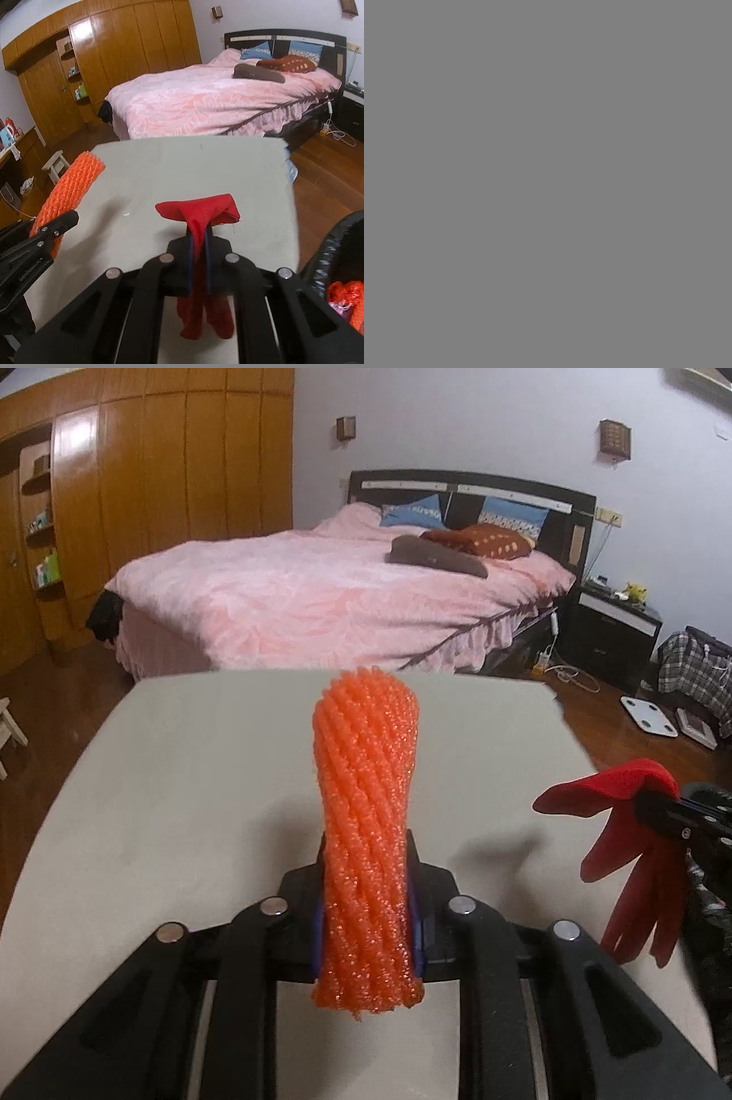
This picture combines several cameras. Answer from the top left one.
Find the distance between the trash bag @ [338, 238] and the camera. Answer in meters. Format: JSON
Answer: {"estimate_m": 0.132}
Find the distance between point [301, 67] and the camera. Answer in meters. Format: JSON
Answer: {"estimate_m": 0.957}
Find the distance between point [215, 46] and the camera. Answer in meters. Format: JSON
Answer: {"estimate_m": 2.327}
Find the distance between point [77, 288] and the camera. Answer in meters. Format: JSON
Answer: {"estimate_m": 0.193}
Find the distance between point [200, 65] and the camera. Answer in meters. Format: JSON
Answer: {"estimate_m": 1.733}
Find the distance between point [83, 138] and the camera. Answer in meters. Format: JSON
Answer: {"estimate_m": 2.397}
